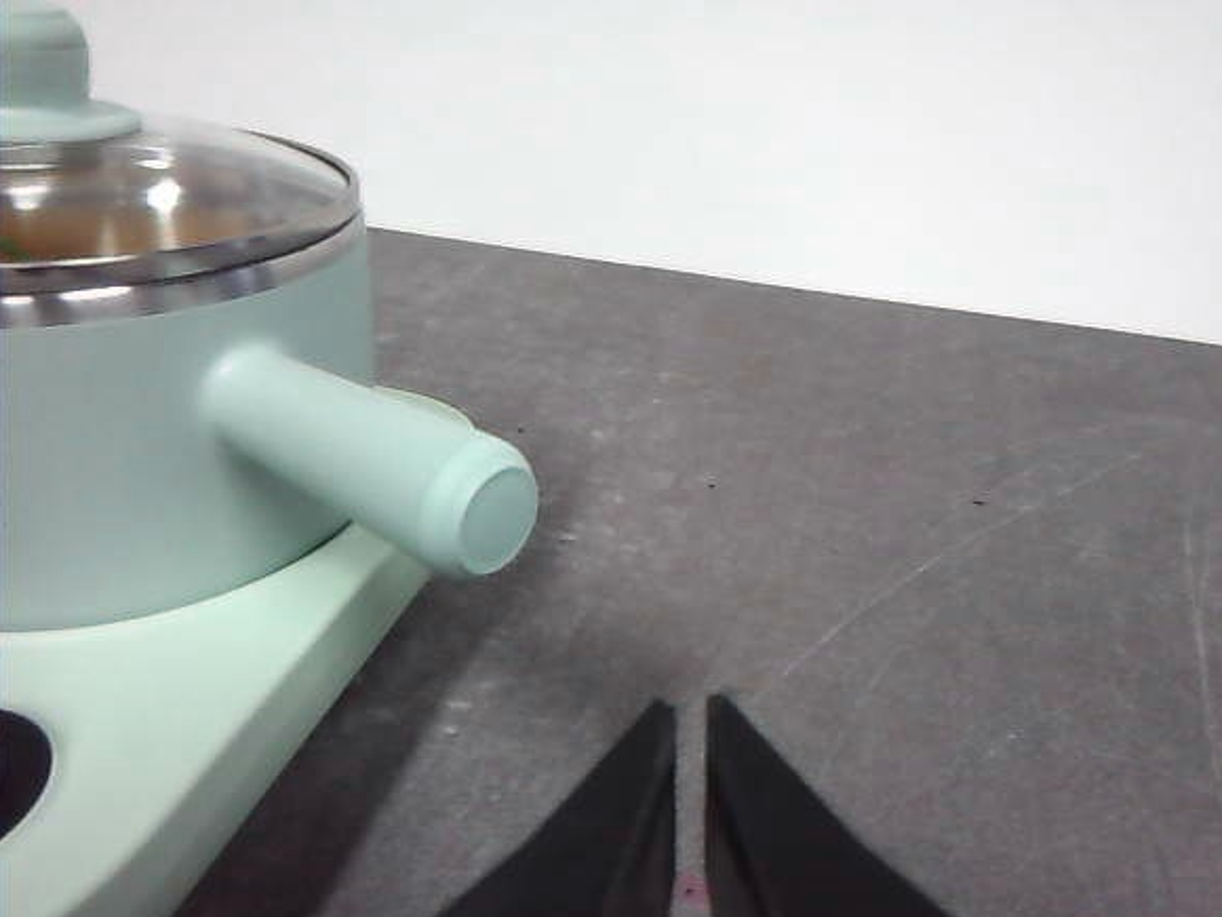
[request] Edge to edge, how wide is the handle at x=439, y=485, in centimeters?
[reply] 2.8
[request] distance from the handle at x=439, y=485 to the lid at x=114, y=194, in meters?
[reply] 0.144
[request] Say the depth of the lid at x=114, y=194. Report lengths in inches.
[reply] 10.0
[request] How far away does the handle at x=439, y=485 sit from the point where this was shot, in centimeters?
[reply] 19.3
